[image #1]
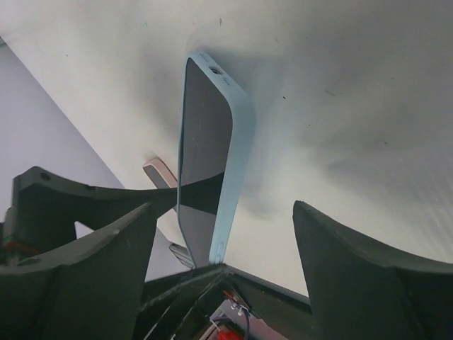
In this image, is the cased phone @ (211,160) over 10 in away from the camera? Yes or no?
no

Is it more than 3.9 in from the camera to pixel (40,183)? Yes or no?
yes

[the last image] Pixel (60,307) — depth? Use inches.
2.5 in

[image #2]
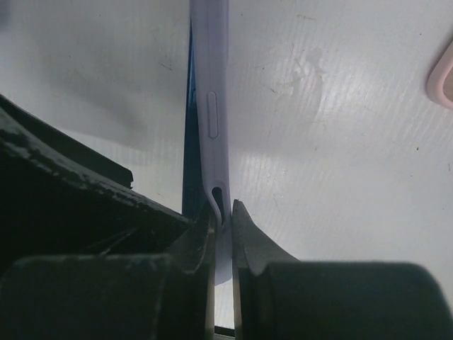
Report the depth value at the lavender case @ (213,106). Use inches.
4.2 in

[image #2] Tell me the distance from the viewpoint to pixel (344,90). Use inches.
6.6 in

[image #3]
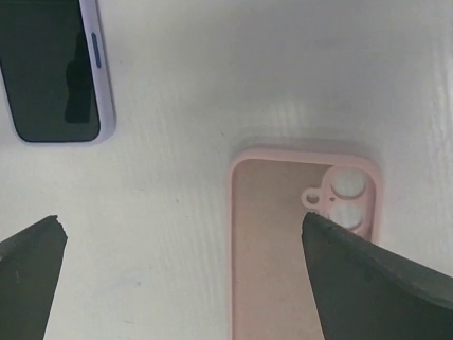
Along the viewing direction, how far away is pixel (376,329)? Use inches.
3.7 in

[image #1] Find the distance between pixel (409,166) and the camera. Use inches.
4.8 in

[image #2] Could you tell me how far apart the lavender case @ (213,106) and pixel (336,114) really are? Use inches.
4.1 in

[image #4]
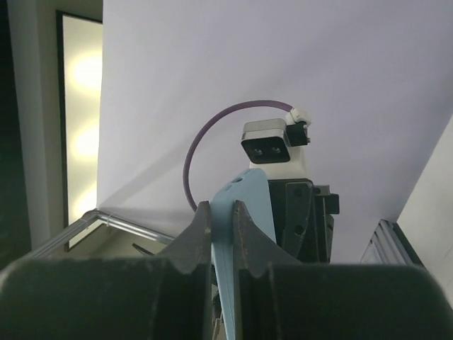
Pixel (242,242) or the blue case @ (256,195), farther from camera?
the blue case @ (256,195)

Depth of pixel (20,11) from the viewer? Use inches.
74.7 in

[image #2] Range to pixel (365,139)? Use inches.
7.1 in

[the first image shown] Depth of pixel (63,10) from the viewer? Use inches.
11.2 in

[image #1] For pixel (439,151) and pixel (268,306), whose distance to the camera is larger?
pixel (268,306)

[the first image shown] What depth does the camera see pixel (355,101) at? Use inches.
4.8 in

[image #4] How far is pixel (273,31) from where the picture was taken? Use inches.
27.0 in

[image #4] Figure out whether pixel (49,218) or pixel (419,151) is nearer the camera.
pixel (419,151)

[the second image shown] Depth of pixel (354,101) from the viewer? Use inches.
6.7 in

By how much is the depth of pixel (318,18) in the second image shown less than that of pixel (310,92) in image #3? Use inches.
2.0 in

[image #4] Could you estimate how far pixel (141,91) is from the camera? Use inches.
32.9 in

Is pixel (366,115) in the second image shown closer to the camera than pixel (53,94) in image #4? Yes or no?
yes

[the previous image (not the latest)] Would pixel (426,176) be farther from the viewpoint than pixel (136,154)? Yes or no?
no

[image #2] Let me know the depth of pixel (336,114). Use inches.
6.9 in

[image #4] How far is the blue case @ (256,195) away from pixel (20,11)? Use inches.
99.1 in

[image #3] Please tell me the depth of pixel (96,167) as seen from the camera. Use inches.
10.2 in

